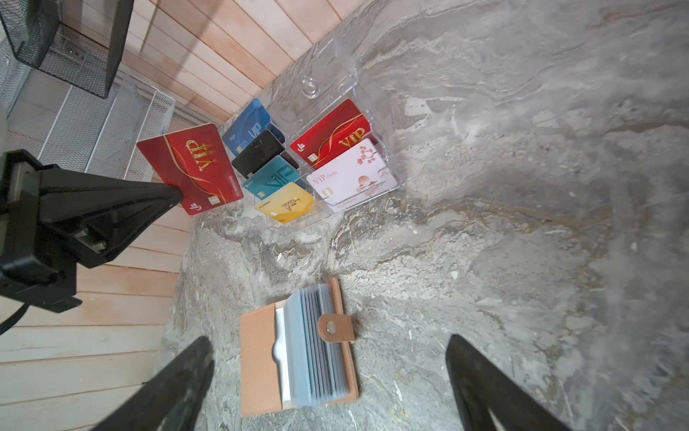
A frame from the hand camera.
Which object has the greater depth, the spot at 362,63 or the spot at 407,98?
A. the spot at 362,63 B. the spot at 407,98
A.
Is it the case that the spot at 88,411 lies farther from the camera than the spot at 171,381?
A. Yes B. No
A.
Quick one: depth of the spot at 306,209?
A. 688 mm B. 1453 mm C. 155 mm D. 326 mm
D.
